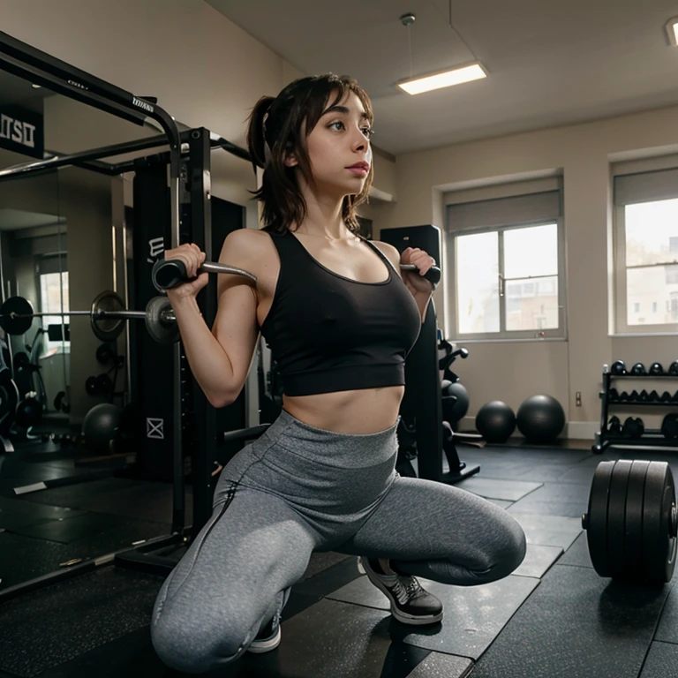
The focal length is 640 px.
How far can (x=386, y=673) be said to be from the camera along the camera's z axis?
1.36 metres

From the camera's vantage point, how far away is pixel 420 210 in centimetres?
619

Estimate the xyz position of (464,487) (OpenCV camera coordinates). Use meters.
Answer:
(0.70, 0.83, 3.55)

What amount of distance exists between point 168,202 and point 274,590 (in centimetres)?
257

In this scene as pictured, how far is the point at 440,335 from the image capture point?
3689 millimetres

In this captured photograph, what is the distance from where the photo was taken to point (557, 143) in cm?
560

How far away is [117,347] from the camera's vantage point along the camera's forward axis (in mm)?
3809

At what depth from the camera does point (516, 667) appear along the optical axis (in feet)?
4.59

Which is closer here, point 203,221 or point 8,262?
point 203,221

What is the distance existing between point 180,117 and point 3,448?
6.55 feet

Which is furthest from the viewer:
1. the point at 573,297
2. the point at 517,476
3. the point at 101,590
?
the point at 573,297

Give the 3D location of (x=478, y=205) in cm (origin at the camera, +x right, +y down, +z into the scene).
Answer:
(136, -130, 621)

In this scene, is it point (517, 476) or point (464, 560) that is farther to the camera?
point (517, 476)

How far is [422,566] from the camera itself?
4.54ft

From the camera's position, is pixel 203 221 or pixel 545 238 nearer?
pixel 203 221

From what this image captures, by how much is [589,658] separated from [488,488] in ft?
6.77

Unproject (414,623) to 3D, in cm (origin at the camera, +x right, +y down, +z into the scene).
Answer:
(19, 71, 159)

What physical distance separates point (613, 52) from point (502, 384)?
9.28 ft

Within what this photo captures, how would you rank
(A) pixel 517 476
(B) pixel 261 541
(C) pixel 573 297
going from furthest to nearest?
(C) pixel 573 297
(A) pixel 517 476
(B) pixel 261 541

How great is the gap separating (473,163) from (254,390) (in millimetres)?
3341

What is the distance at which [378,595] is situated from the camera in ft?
6.09

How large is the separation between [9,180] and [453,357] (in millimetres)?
2621

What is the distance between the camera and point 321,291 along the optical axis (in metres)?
1.16
